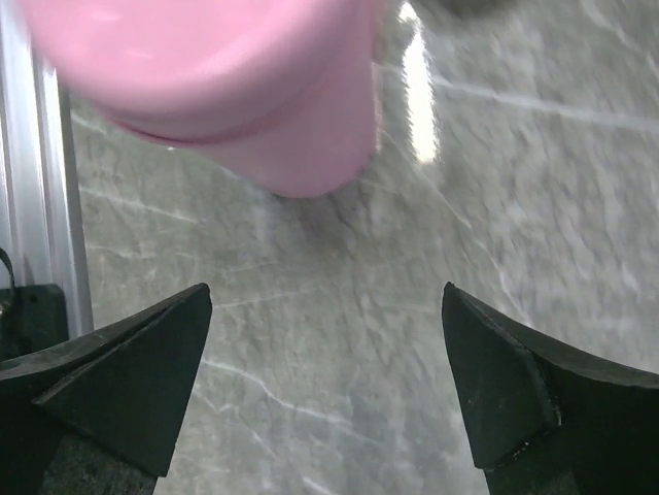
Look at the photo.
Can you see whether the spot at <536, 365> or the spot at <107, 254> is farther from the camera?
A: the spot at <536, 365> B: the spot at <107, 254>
B
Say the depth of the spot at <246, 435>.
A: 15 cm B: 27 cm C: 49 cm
B
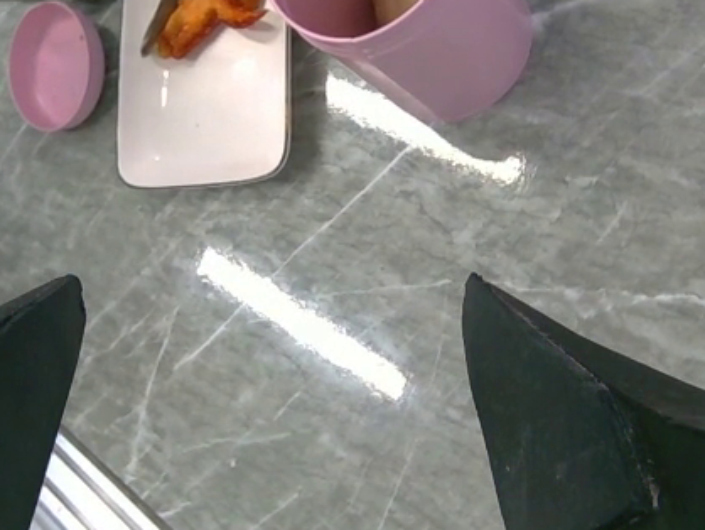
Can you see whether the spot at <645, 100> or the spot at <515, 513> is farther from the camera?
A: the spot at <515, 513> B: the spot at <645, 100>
B
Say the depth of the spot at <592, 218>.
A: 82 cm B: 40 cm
B
